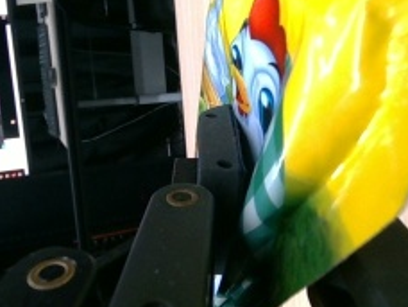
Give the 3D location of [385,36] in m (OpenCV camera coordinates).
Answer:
(0.023, -0.015, 0.048)

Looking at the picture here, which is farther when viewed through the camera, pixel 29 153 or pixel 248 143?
pixel 29 153

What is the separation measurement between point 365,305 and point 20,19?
1880 millimetres

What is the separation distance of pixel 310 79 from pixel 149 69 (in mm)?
1720

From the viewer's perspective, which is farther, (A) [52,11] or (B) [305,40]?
(A) [52,11]

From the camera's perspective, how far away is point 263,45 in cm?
8.2

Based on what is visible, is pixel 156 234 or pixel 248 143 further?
pixel 248 143

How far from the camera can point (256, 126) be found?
91 millimetres

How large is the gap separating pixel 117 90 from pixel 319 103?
5.736 ft

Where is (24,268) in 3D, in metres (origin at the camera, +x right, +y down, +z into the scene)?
(-0.029, 0.018, 0.064)

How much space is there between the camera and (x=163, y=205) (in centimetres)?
7.7

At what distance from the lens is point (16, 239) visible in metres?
1.841

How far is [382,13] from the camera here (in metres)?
0.048

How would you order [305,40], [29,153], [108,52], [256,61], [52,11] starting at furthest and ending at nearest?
1. [108,52]
2. [29,153]
3. [52,11]
4. [256,61]
5. [305,40]

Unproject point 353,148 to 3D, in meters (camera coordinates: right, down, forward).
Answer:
(0.021, -0.001, 0.055)

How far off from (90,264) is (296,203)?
3.5 cm

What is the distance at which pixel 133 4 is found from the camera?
1.202 m

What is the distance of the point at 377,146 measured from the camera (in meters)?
0.051

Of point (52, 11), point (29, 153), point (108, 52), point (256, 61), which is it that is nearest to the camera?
point (256, 61)

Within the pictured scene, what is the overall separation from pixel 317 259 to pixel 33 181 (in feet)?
6.183

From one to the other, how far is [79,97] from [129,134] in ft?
1.198

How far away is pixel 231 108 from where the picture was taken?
0.116 meters

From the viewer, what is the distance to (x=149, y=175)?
198.6 cm
